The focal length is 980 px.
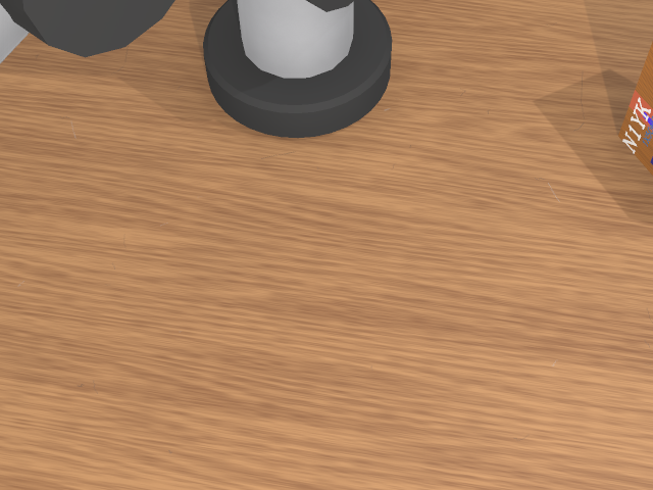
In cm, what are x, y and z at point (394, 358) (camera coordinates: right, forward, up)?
(4.3, 61.8, -7.2)

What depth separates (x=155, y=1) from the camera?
0.444 meters

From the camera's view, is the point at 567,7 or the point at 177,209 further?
the point at 567,7

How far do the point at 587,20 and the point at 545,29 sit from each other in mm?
35

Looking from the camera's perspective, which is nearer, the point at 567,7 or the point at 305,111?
the point at 305,111

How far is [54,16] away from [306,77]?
1.045 ft

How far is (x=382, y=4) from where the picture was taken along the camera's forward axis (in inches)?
31.17

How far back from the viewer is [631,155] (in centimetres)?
70.4

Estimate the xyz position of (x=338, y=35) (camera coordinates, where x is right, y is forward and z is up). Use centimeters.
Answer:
(0.8, 68.6, 14.6)

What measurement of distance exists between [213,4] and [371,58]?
0.161 meters

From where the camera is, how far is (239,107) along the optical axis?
70.5cm

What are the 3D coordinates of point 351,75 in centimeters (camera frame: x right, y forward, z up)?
(1.8, 70.3, 12.2)

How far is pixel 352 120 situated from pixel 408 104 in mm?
48

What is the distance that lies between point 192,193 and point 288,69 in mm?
111

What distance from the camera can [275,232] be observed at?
67.2 centimetres

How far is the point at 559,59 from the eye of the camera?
75.6 centimetres

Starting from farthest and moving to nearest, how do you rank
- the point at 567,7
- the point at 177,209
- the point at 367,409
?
the point at 567,7
the point at 177,209
the point at 367,409

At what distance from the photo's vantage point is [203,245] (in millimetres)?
667

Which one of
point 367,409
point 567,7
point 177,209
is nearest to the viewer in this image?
point 367,409

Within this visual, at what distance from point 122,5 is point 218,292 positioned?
0.845 feet

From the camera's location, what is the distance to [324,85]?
2.291 ft

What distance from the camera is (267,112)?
694 mm
